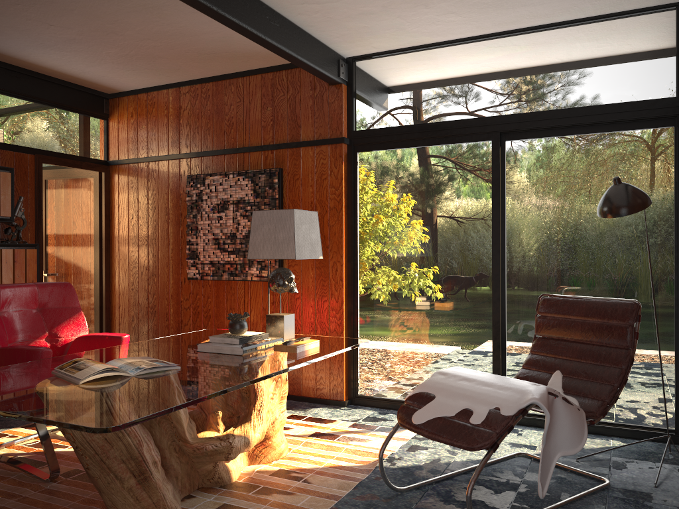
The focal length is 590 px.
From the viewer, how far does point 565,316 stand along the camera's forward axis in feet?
10.6

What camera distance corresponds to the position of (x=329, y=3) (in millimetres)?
3420

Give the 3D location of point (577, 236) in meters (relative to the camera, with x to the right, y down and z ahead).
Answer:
(1.51, -0.11, 3.72)

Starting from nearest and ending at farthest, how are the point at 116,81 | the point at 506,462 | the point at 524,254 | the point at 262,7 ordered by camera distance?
the point at 506,462
the point at 262,7
the point at 524,254
the point at 116,81

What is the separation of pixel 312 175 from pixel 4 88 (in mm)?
2430

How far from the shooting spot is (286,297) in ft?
14.9

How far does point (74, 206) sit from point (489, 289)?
381 cm

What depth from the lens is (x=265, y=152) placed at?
461cm

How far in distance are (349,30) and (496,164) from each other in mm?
1306

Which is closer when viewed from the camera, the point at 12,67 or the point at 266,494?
the point at 266,494

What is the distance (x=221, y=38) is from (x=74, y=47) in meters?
1.08

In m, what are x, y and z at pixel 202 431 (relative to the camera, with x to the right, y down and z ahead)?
(-0.71, 0.92, 3.04)

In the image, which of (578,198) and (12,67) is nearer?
(578,198)

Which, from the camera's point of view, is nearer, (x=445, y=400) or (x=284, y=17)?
(x=445, y=400)

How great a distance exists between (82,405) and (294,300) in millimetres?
2645

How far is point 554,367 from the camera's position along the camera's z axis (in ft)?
10.3

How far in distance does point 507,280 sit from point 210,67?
276 centimetres

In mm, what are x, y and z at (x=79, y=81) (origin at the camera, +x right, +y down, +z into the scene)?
(-2178, -1455, 4934)

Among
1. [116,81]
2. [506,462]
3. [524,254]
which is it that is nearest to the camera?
[506,462]

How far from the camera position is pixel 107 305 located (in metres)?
5.33

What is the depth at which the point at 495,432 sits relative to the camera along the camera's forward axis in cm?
233

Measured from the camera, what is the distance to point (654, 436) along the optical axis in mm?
3479

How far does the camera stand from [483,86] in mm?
3934
